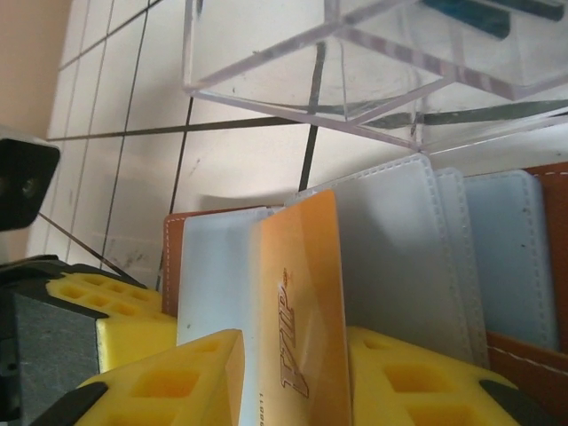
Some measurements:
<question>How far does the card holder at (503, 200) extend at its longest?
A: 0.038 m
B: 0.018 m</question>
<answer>A</answer>
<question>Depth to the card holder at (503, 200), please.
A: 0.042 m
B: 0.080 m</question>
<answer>B</answer>
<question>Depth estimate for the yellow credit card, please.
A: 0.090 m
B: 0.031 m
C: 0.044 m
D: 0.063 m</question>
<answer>A</answer>
